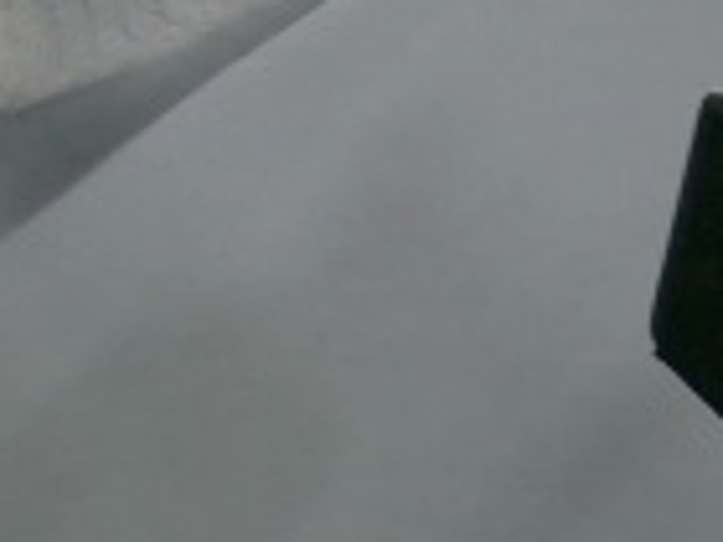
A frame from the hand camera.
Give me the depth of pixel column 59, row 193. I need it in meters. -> The depth is 0.132 meters.
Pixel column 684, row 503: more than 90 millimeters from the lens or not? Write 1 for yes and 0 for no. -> 1
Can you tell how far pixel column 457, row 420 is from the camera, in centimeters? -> I'd estimate 13.5 centimeters.
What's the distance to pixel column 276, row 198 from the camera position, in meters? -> Its depth is about 0.139 meters.
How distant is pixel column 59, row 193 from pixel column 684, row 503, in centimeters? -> Roughly 7.9 centimeters in a straight line.
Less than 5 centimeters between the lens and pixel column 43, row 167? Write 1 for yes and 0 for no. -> 0
